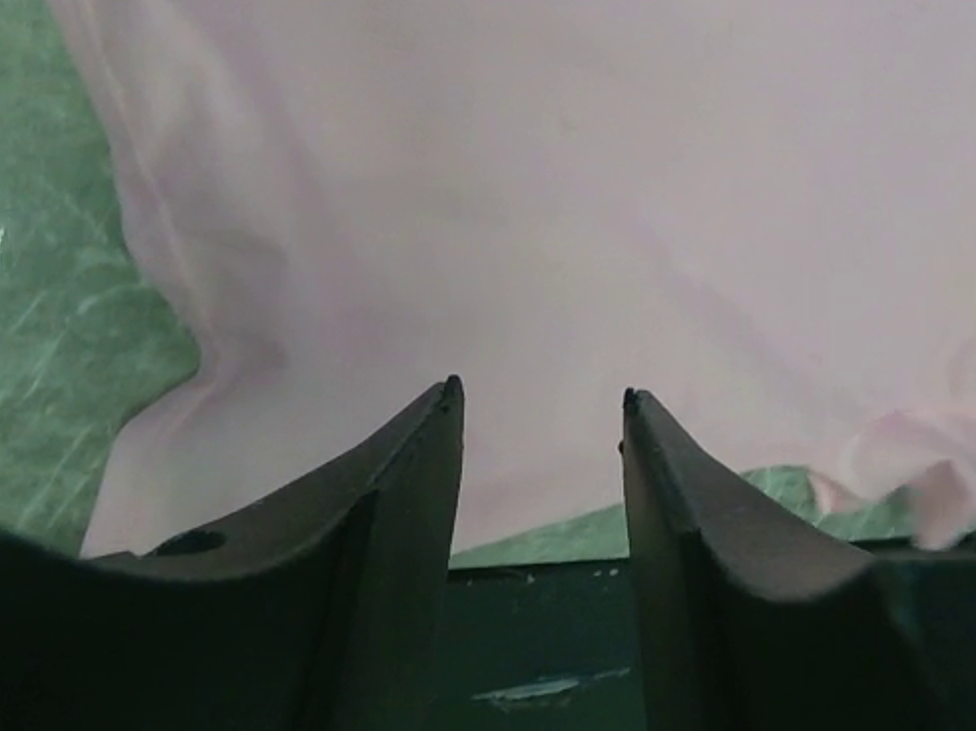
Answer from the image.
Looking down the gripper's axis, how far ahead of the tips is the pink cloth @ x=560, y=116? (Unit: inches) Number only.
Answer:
7.1
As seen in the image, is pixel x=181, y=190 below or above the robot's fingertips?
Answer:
above
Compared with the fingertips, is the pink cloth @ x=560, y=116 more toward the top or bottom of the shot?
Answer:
top
